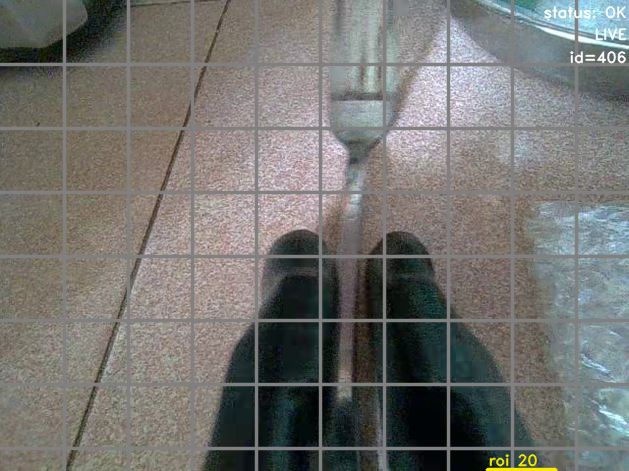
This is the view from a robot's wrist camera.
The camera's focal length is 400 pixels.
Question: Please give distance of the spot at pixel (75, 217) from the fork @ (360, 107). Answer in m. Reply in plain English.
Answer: The direct distance between the spot at pixel (75, 217) and the fork @ (360, 107) works out to 0.101 m.

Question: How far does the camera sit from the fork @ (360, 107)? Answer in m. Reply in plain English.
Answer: The estimated depth of the fork @ (360, 107) from the camera is 0.133 m.

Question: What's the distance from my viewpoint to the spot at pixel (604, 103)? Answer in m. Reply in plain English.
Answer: From where the picture was taken, the spot at pixel (604, 103) is about 0.123 m away.

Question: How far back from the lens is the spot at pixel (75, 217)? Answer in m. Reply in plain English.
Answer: The spot at pixel (75, 217) sits 0.128 m from the camera.

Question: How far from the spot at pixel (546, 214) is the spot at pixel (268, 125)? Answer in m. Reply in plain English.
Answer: From the spot at pixel (268, 125) to the spot at pixel (546, 214) it is 0.090 m.

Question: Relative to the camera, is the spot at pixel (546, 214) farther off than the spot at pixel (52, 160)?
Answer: no

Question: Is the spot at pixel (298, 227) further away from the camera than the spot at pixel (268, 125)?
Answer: no

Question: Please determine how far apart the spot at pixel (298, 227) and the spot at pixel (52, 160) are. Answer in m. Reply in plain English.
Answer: The distance of the spot at pixel (298, 227) from the spot at pixel (52, 160) is about 0.098 m.

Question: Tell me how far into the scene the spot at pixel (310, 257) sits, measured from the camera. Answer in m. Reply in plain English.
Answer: In this image, the depth of the spot at pixel (310, 257) is roughly 0.091 m.

